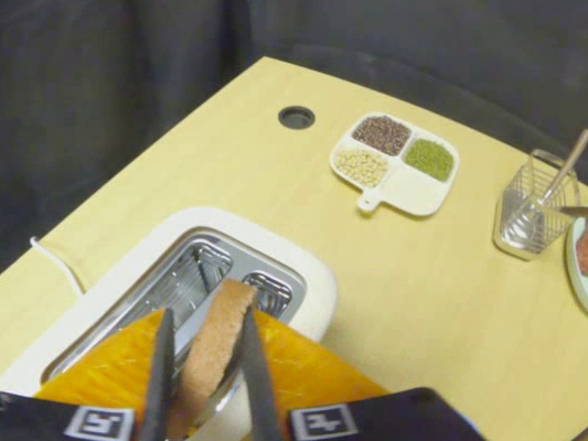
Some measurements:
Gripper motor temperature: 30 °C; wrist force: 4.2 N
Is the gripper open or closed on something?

The gripper is closed on a brown slice that looks like bread.

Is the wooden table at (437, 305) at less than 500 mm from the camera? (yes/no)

yes

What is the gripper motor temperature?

The gripper motor temperature is 30 °C.

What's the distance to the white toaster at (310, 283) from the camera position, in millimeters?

178 mm

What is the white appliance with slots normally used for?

It is normally used for toasting bread.

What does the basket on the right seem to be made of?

Shiny metal wire.

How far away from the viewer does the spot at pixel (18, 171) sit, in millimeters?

465 mm

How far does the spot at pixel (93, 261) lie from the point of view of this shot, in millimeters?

343 mm

